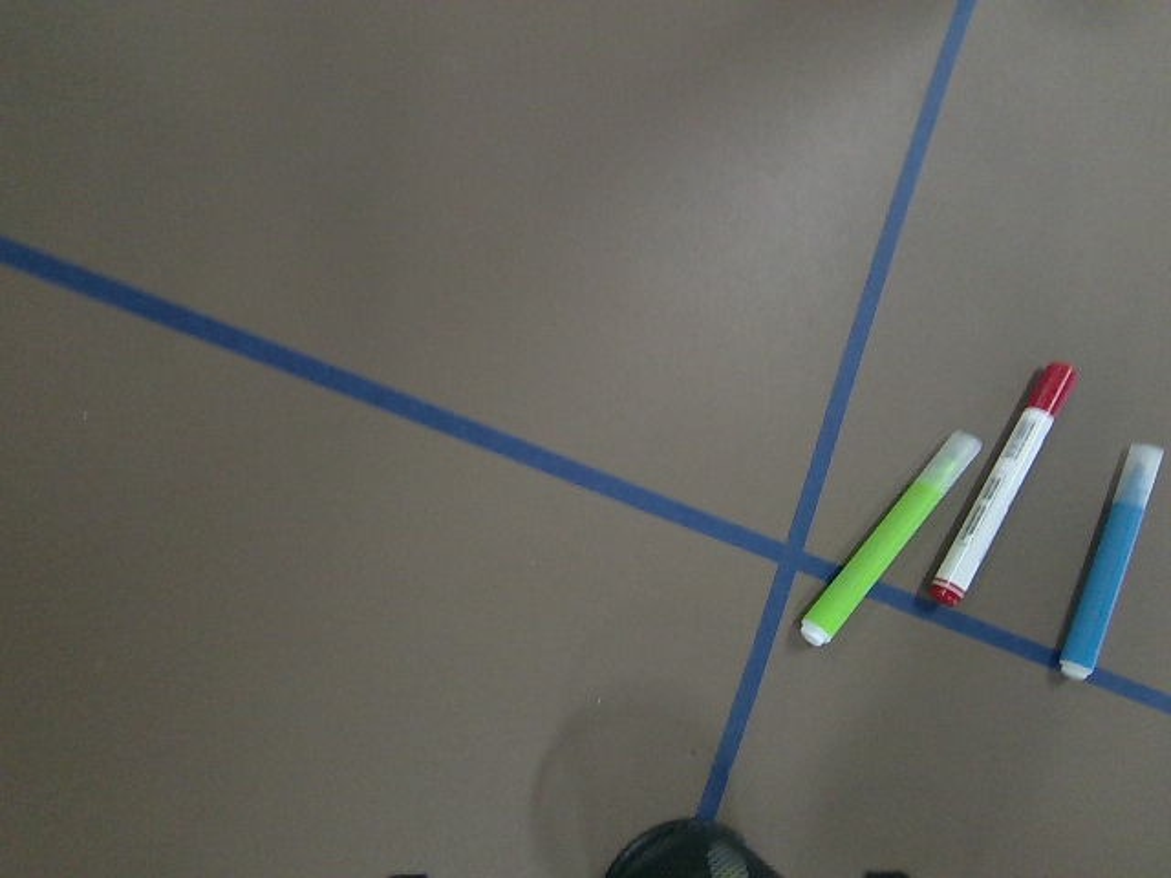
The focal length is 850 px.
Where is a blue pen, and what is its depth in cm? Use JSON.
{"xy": [1120, 535], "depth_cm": 44.8}
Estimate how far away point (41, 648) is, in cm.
31.4
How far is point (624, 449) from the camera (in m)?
0.382
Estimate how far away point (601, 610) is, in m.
0.376
